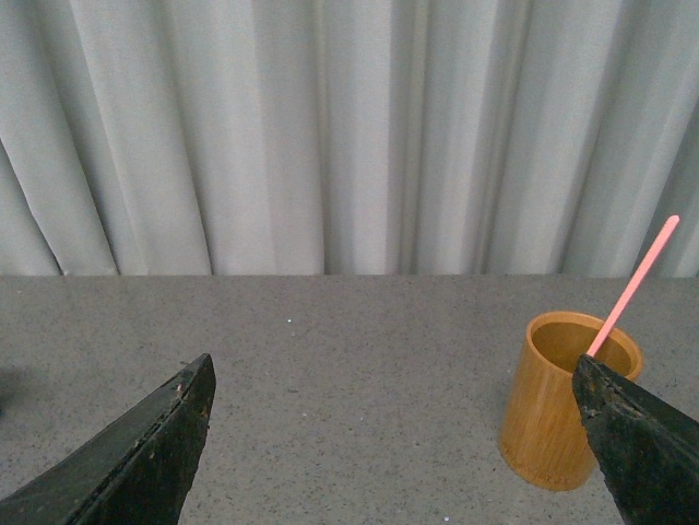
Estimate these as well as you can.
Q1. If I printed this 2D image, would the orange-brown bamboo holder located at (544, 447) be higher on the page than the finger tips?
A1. No.

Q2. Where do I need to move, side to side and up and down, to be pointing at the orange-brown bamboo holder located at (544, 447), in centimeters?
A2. Right: 14.7 cm, down: 22.7 cm.

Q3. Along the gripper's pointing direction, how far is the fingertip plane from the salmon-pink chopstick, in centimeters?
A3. 22.2 cm.

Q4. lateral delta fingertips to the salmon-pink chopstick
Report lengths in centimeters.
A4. Right: 23.4 cm.

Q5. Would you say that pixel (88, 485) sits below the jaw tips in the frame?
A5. Yes.

